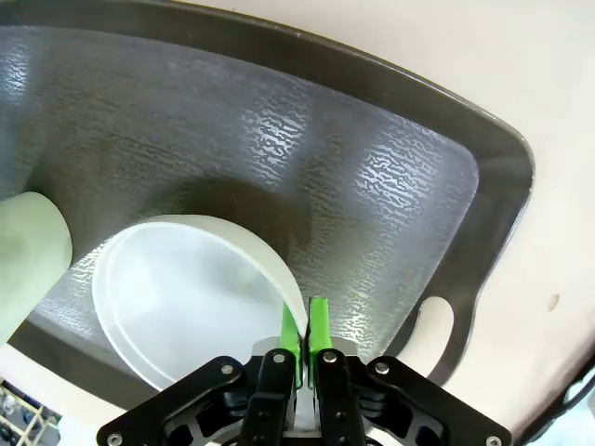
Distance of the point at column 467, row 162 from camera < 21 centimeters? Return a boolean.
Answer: True
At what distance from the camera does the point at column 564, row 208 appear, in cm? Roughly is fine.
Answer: 17 centimeters.
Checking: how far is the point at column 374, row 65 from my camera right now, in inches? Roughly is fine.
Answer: 5 inches.
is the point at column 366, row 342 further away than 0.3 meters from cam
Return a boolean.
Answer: False
